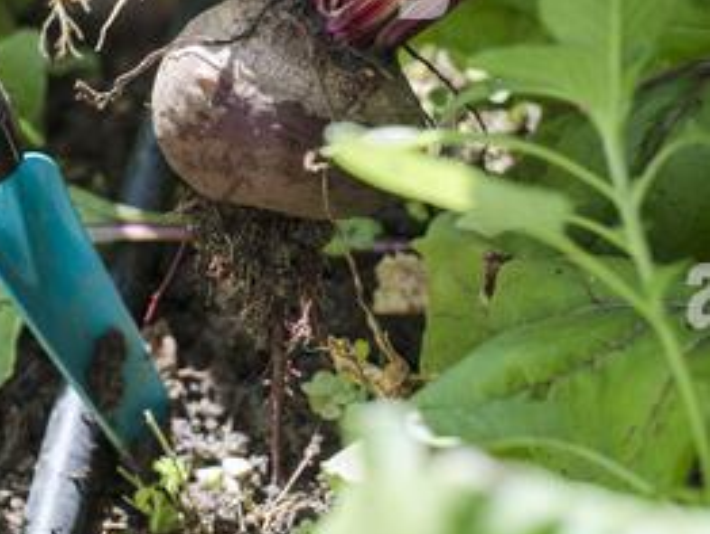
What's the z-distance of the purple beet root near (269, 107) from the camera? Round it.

74 cm

